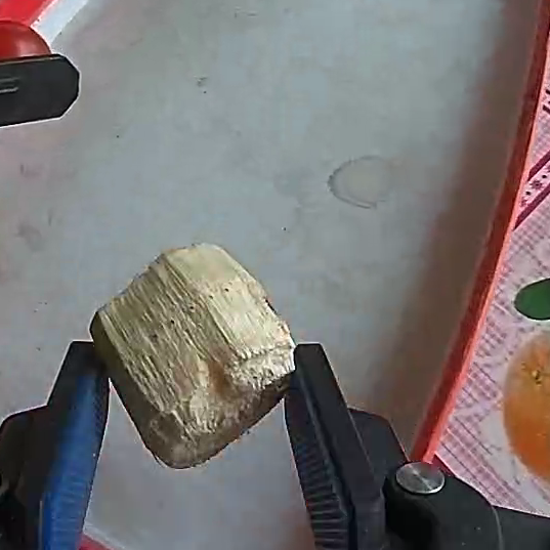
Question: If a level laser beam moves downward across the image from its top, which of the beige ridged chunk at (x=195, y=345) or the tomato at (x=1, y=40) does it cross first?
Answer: the tomato

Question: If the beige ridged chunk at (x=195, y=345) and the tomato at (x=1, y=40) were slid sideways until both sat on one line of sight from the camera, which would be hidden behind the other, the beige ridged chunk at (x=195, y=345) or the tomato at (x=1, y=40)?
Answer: the tomato

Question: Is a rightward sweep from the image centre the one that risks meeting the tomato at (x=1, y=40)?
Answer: no

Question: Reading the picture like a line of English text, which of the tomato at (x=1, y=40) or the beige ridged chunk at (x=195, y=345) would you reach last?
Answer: the beige ridged chunk

